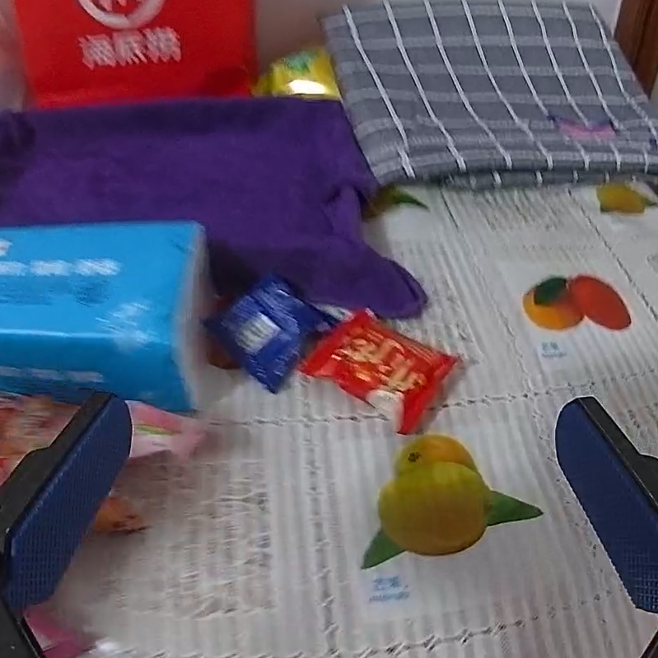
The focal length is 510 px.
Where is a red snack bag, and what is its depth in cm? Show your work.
Pixel: (375, 363)
Opposite edges: (358, 398), (398, 333)
Size in the image = √((398 − 358)² + (398 − 333)²) = 76 px
Actual size ≈ 4.0 cm
Depth = focal length × actual size / size in the image = 510 × 4.0 / 76 = 26.8 cm
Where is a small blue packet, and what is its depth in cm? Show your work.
Pixel: (266, 330)
Opposite edges: (236, 361), (295, 294)
Size in the image = √((295 − 236)² + (361 − 294)²) = 89 px
Actual size ≈ 4.9 cm
Depth = focal length × actual size / size in the image = 510 × 4.9 / 89 = 28.1 cm
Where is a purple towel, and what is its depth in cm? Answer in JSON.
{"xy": [275, 178], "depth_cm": 40.3}
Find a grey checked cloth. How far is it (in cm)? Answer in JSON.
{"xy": [463, 92], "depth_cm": 45.5}
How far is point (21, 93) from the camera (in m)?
0.44
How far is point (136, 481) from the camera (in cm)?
21.3
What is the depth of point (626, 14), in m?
0.53
